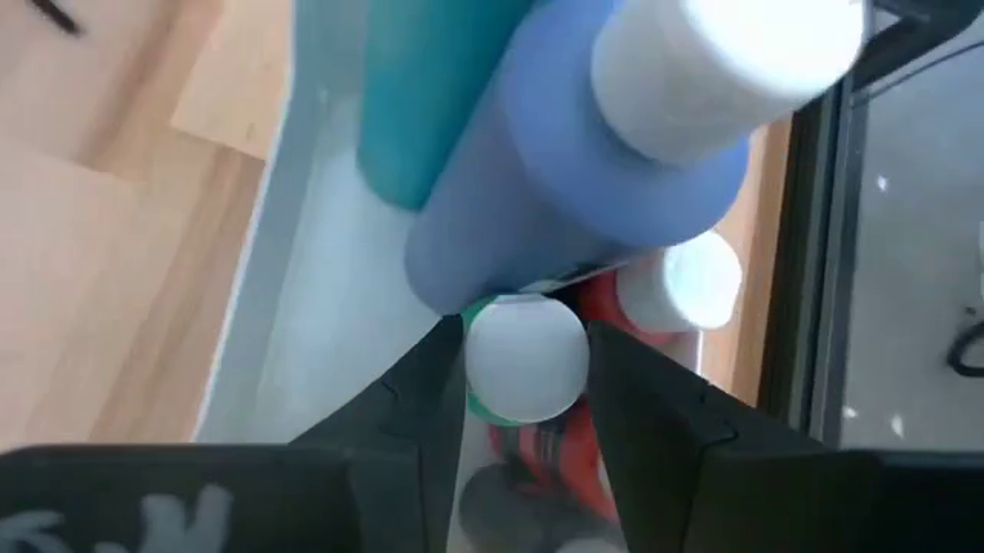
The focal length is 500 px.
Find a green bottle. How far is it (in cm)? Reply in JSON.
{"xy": [523, 360], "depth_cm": 10.0}
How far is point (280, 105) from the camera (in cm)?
20.8
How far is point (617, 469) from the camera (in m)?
0.09
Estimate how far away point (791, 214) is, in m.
0.27
